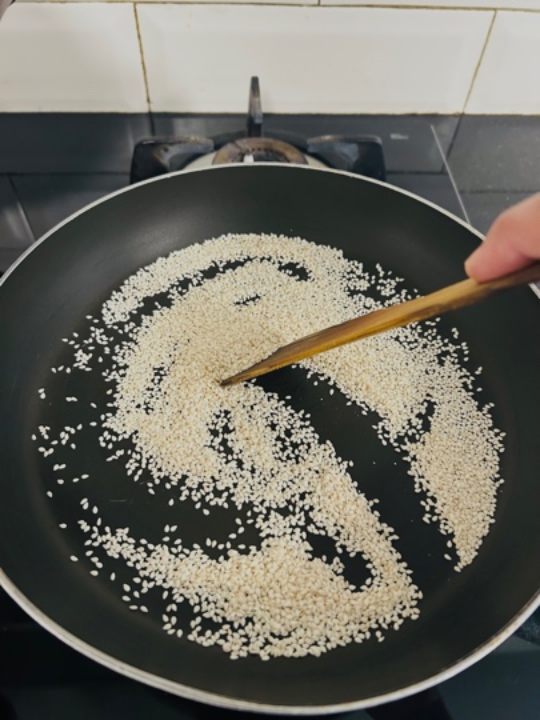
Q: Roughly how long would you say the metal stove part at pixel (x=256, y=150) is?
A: 18.9 cm
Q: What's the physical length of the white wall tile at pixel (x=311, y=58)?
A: 26.1 cm
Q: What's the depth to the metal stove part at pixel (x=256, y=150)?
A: 77.8 cm
